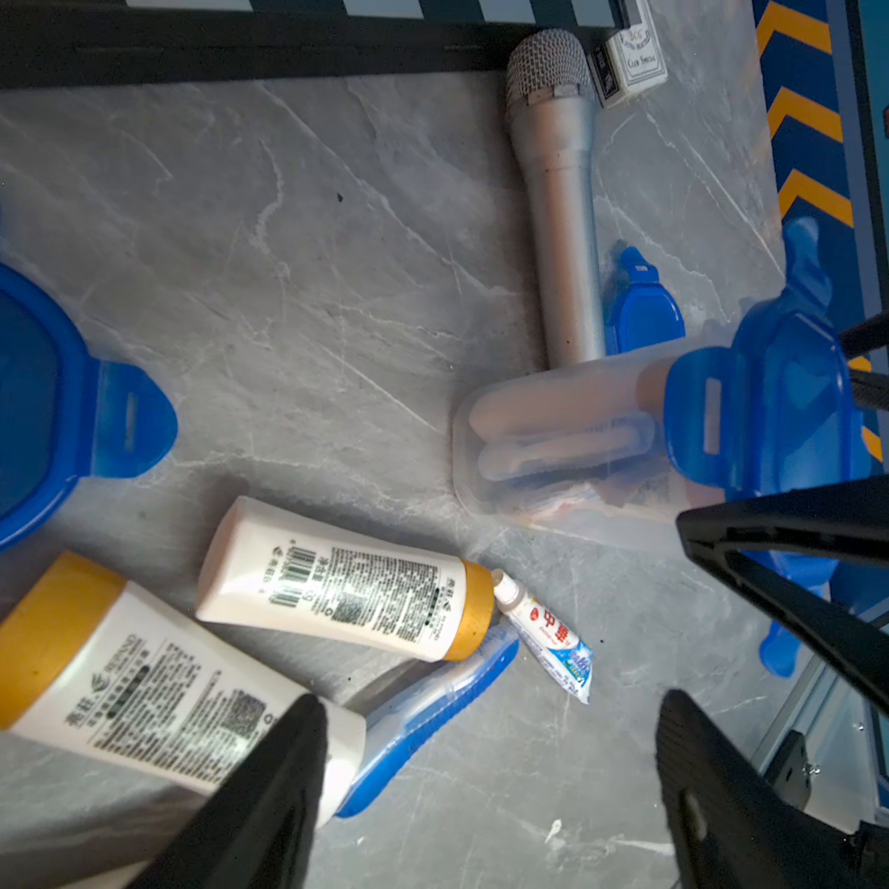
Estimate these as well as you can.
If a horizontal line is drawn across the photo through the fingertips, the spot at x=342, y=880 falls below it.
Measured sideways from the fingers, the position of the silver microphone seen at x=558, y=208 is 3 cm to the right.
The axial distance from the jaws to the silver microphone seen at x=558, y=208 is 22 cm.
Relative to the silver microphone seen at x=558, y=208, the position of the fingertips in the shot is lower.
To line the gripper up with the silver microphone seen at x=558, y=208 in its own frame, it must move 7 cm up.
